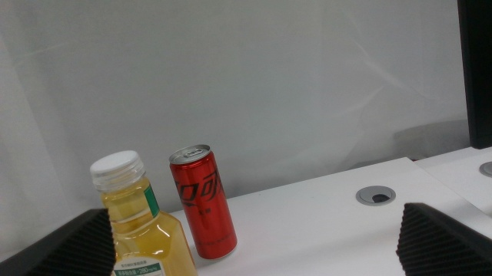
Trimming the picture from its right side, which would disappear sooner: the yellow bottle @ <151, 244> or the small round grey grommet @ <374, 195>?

the small round grey grommet

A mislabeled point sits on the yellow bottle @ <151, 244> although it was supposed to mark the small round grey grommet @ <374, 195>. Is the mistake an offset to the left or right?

left

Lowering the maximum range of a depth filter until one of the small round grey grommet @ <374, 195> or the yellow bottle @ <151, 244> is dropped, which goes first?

the small round grey grommet

